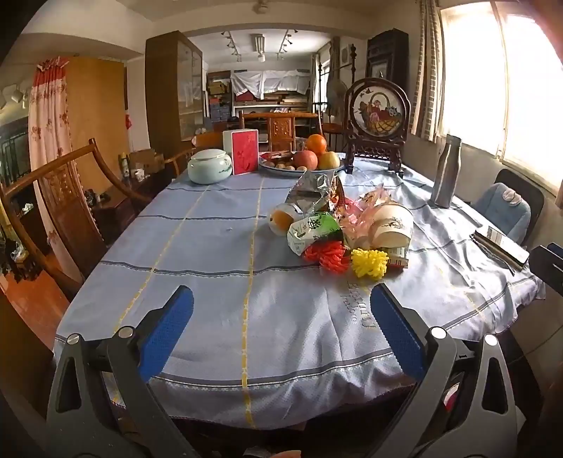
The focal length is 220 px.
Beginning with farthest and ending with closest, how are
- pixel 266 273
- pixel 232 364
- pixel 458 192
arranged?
1. pixel 458 192
2. pixel 266 273
3. pixel 232 364

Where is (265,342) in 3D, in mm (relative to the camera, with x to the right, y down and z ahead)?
(-21, 141, 235)

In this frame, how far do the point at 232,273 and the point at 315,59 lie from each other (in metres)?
5.096

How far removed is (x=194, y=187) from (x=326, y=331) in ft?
2.169

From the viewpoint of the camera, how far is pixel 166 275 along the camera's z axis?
13.39 inches

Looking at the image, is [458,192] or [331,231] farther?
[458,192]

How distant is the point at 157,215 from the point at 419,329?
63.4 centimetres

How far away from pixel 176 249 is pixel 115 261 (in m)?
0.149

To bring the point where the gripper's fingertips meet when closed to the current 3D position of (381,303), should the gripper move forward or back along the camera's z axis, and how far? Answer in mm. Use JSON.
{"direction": "back", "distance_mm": 32}

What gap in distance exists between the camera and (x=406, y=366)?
0.064 meters

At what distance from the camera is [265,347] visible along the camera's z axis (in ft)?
0.751

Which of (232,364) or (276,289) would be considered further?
(276,289)

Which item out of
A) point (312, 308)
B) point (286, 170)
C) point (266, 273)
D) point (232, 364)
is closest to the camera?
point (232, 364)

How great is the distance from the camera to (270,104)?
4794mm

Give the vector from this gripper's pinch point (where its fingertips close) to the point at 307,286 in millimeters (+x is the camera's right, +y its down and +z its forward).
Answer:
(38, 58, 187)

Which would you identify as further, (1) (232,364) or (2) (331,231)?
(2) (331,231)

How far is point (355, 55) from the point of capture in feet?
6.488

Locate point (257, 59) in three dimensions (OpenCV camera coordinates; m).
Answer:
(-0.545, -3.562, 3.619)

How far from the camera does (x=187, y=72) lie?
2.077 meters

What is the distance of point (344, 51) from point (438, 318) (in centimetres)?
346.5

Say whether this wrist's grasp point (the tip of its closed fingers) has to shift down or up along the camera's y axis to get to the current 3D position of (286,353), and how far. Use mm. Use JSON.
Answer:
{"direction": "down", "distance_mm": 114}

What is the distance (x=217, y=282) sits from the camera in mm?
334

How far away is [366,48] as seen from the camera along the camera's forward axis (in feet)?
5.595

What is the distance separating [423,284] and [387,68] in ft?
6.871

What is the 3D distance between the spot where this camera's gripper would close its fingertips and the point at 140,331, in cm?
8.7

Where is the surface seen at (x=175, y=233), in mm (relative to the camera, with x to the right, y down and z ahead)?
(-251, 17, 468)

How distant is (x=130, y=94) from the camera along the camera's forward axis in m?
1.798
